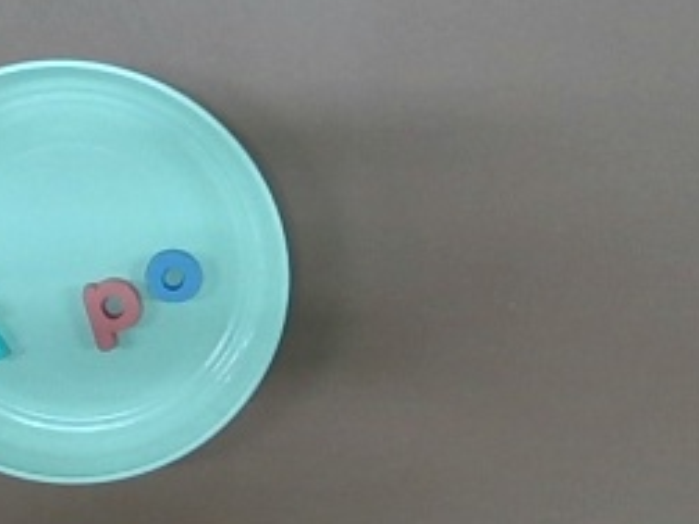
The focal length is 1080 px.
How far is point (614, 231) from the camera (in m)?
0.510
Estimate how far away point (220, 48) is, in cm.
48.5
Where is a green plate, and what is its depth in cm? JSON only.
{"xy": [45, 176], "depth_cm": 49.2}
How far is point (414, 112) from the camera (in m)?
0.495
